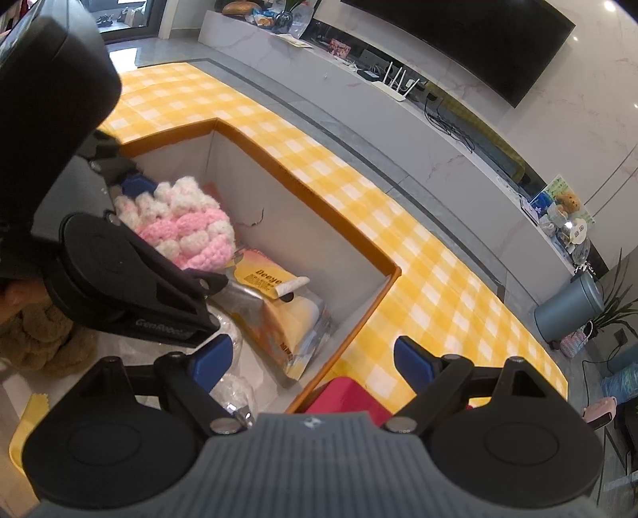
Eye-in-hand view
- For the spot at pixel 308,112 and the yellow checked cloth at 439,299, whose distance to the camera is larger?
= spot at pixel 308,112
- Work out how far the yellow checked cloth at 439,299 is from the spot at pixel 308,112. Measure in mm. Leave out the unit.
= 1498
- Which would the camera see as farther away: the spot at pixel 379,206 or the spot at pixel 356,36?
= spot at pixel 356,36
